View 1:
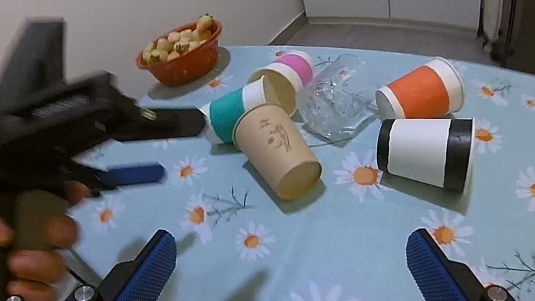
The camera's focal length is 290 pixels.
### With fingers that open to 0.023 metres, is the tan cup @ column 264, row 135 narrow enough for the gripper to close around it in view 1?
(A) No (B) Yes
(A) No

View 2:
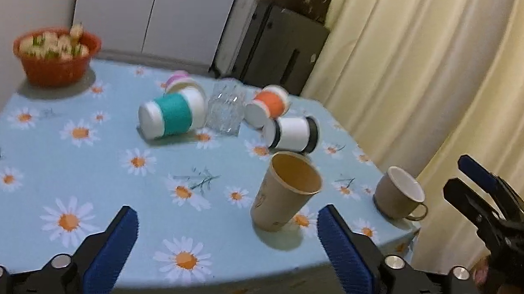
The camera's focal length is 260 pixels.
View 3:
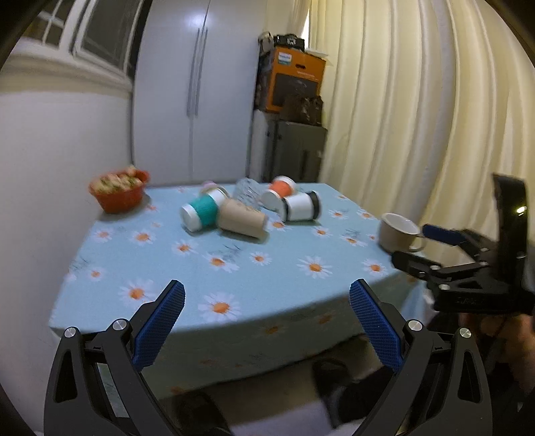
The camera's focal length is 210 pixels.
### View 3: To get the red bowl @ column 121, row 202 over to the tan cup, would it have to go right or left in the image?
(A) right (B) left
(A) right

